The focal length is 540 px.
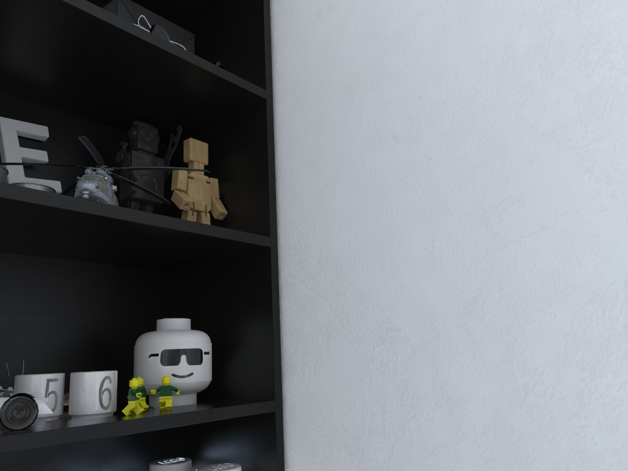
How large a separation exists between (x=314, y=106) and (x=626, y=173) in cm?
56

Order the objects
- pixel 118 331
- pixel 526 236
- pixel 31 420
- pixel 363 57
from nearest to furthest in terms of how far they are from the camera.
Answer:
pixel 31 420 < pixel 526 236 < pixel 363 57 < pixel 118 331

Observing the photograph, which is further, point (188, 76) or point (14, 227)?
point (188, 76)

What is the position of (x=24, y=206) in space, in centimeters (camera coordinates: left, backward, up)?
(38, -71, 4)

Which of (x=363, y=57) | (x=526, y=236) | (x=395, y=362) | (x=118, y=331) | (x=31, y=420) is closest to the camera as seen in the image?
(x=31, y=420)

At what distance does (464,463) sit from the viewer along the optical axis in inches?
30.5

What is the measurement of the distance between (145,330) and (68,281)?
199 mm

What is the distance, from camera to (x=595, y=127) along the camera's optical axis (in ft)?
2.39

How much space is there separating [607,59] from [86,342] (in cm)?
101

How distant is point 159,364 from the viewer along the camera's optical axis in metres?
0.94

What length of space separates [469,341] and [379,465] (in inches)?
9.9

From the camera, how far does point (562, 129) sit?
75 centimetres

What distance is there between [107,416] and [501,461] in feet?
1.86

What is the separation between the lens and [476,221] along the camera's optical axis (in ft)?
2.67

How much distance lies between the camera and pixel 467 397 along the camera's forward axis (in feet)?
2.58

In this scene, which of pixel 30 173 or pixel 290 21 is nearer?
pixel 30 173

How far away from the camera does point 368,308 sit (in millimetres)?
912

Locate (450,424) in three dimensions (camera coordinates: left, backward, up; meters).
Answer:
(-0.20, -0.80, -0.27)

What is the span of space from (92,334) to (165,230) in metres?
0.36

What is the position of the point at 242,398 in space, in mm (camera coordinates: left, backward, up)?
(135, -1030, -301)

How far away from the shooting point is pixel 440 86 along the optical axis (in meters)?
0.88

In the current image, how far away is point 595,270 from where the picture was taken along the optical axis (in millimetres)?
704

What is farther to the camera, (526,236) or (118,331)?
(118,331)
